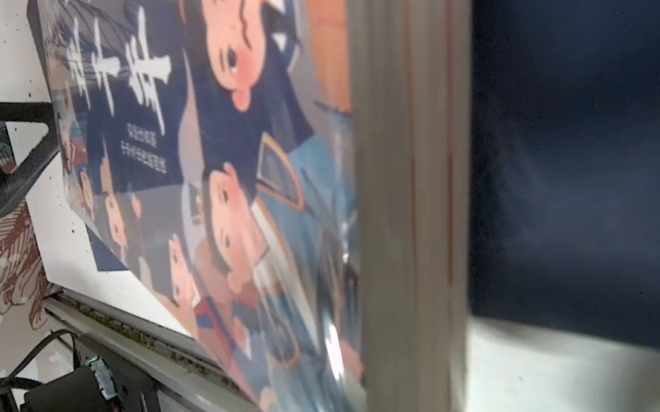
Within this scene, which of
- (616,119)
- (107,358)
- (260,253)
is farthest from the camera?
(107,358)

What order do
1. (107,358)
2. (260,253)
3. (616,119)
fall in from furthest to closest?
(107,358)
(260,253)
(616,119)

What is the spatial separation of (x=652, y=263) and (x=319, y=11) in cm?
5.8

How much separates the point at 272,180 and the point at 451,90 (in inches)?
1.37

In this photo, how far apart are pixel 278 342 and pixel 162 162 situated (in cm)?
6.2

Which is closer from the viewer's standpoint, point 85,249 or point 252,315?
point 252,315

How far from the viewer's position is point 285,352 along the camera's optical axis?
0.340 ft

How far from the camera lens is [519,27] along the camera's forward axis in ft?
0.262

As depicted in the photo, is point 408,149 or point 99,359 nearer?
point 408,149

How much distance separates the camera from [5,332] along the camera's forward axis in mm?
644

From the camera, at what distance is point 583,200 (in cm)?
7.9

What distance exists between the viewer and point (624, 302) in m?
0.078

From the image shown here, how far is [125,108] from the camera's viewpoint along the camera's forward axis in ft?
0.503

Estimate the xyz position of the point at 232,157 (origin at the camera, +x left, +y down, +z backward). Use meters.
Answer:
(0.020, -0.010, -0.103)

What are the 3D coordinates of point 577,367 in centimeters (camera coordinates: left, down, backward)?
(-5.1, 3.1, -10.9)

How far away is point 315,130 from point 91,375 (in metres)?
0.398

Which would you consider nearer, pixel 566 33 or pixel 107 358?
pixel 566 33

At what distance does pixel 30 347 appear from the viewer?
66.0 cm

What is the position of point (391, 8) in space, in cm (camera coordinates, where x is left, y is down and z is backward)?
(-0.9, -2.7, -7.2)

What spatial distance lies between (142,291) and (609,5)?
0.310m

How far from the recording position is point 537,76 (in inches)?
3.14

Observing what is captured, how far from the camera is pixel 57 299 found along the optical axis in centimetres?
66.4

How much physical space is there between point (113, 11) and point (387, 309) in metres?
0.118
